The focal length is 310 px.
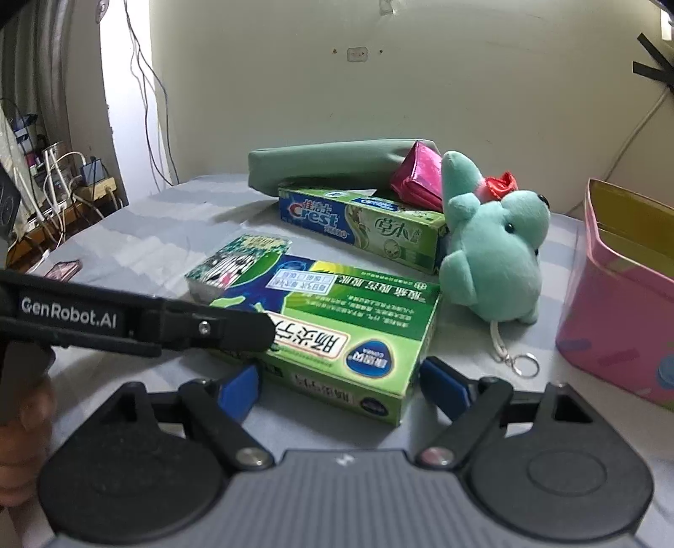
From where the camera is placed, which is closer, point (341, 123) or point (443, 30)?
point (443, 30)

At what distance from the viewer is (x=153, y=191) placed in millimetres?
702

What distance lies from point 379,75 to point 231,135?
0.34m

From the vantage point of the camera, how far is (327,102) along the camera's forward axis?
1.470 ft

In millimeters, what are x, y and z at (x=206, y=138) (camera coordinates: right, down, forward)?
(-310, -337, 603)

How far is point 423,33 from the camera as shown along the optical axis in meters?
0.32

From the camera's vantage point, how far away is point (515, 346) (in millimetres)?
165

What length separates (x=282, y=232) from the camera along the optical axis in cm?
31.7

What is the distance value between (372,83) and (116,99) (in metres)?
0.63

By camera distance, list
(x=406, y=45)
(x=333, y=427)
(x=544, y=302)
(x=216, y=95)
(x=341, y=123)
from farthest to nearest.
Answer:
(x=216, y=95) → (x=341, y=123) → (x=406, y=45) → (x=544, y=302) → (x=333, y=427)

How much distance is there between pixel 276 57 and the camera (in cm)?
43.5

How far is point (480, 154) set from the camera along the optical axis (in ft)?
1.26

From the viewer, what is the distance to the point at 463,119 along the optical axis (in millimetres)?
370

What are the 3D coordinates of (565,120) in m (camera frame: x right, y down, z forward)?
(0.295, -0.223, 0.294)

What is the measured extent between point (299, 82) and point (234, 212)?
10.45 inches

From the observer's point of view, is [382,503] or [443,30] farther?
[443,30]

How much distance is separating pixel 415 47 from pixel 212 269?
0.40m

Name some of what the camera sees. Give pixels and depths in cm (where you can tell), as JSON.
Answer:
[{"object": "open pink tin", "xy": [623, 295]}, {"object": "flat green cardboard medicine box", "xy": [332, 332], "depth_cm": 14.7}]
